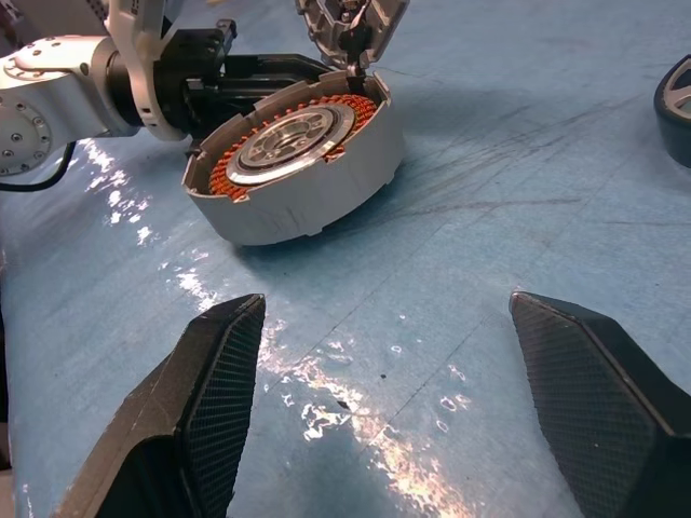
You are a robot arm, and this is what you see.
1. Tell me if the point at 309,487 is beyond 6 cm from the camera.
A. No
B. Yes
B. Yes
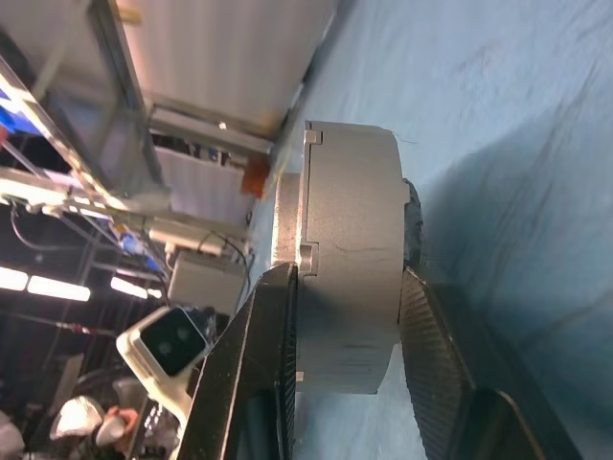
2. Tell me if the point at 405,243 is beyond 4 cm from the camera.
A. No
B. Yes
B. Yes
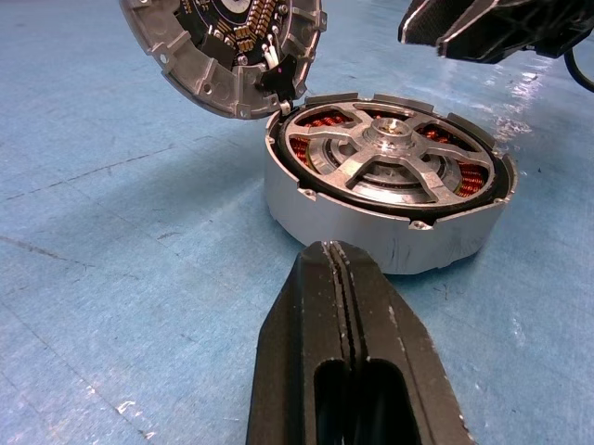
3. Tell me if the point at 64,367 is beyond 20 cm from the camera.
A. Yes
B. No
B. No
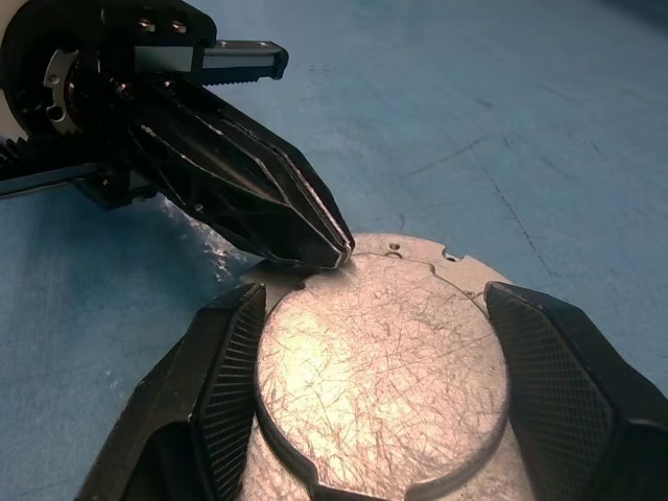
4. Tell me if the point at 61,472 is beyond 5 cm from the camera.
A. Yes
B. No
A. Yes
